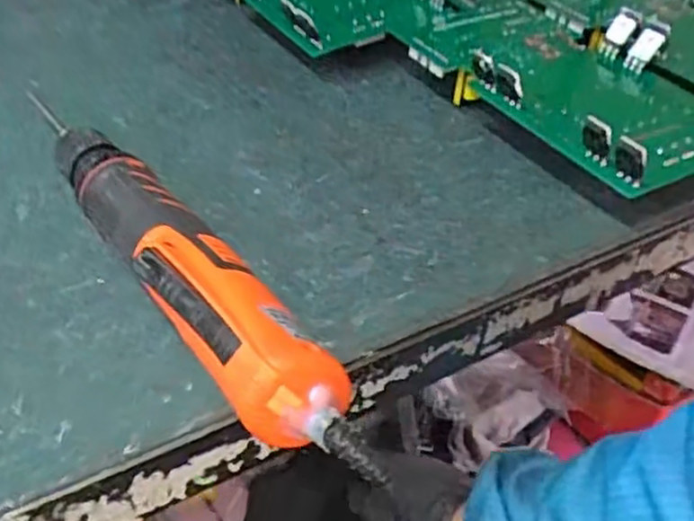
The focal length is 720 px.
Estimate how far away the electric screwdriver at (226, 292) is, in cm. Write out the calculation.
Edge pixels: (31, 100), (388, 477)
Real span across the view ≈ 24.5 cm
Span in the image = √((388 - 31)² + (477 - 100)²) = 519 px
Distance from the camera = focal length × real span / span in the image = 720 × 24.5 / 519 = 34.0 cm
